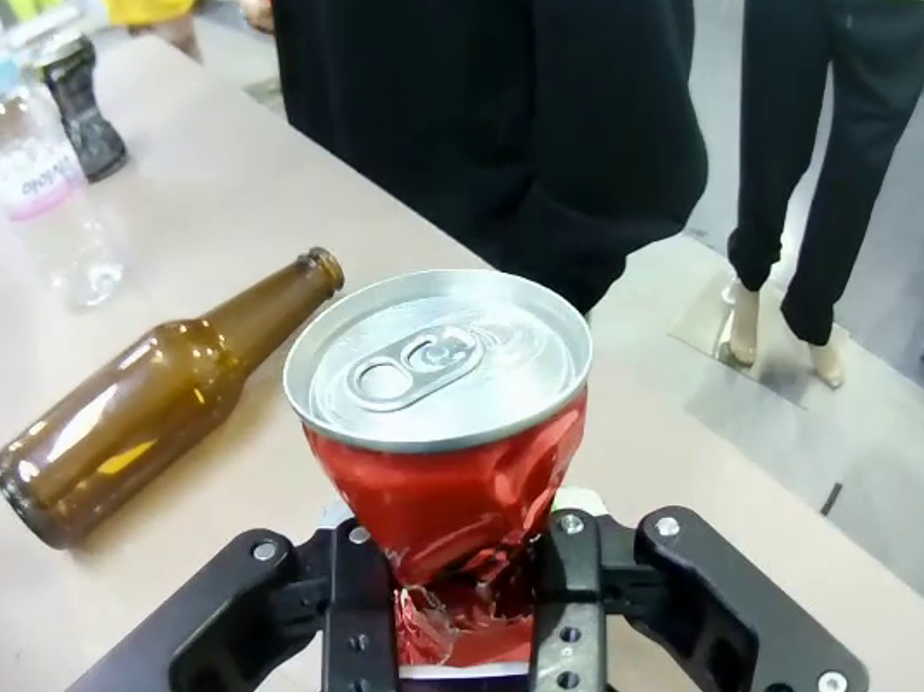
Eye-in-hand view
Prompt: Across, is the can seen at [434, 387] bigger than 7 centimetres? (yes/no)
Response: no

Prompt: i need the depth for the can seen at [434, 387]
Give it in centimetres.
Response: 10.4 centimetres

